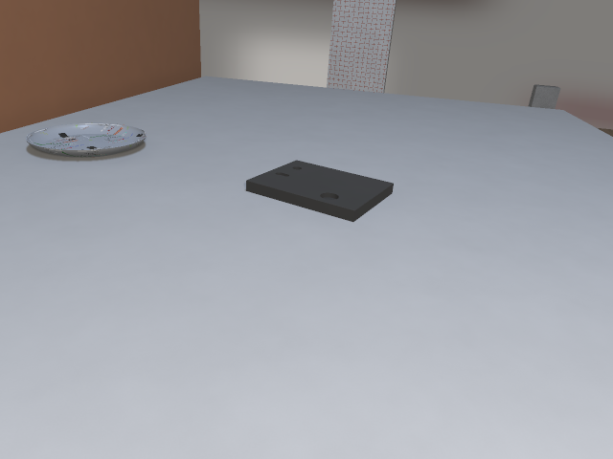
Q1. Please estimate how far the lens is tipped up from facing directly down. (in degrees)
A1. Approx. 65 deg

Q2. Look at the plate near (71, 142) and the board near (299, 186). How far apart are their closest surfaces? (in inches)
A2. Approx. 7.7 in

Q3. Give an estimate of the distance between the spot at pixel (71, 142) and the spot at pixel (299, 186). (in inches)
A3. Approx. 14.1 in

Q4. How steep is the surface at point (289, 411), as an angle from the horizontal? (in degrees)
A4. Approx. 0 deg

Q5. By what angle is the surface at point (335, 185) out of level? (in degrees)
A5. Approx. 0 deg

